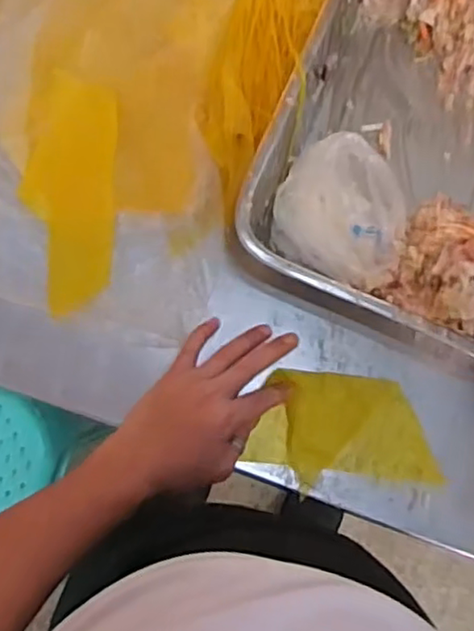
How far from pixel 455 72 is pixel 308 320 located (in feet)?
0.996

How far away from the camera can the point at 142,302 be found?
24.91 inches

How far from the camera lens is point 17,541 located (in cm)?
44.2

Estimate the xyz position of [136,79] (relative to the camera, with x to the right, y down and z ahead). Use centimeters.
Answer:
(-9.9, -23.3, 63.0)

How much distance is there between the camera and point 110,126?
630 mm

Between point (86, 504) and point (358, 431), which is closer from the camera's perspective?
point (86, 504)

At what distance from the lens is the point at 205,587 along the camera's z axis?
38.2cm

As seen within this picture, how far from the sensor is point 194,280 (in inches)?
25.06

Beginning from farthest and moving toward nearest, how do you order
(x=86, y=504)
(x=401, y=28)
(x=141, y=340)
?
(x=401, y=28)
(x=141, y=340)
(x=86, y=504)

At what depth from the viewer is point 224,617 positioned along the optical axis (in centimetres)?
36.4

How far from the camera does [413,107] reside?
681 millimetres

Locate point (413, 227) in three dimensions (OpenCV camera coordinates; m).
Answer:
(0.170, -0.085, 0.642)

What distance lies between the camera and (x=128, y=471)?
518mm

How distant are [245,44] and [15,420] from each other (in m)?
0.561

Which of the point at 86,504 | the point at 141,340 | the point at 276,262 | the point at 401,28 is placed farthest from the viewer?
the point at 401,28

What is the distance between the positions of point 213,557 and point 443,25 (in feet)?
1.851

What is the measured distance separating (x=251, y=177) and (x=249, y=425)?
0.222 meters

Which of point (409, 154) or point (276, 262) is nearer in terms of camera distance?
point (276, 262)

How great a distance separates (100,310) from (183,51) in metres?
0.269

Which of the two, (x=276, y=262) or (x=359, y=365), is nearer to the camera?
(x=276, y=262)

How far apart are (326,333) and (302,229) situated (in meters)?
0.107

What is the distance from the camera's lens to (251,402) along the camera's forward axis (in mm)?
581

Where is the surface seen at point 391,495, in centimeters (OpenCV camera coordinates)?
(14.3, 16.8, 61.9)
